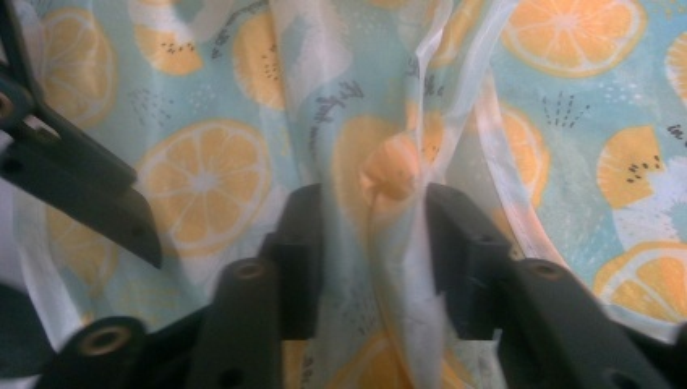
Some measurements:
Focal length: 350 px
Input: Is the spot at pixel <597, 336> further away from the camera than the spot at pixel <606, 276>?
Output: No
Input: Is the spot at pixel <635, 281> further away from the camera than the spot at pixel <235, 162>?
Output: No
Input: What distance separates the spot at pixel <310, 86> from the spot at pixel <597, 336>?
Output: 0.120 metres
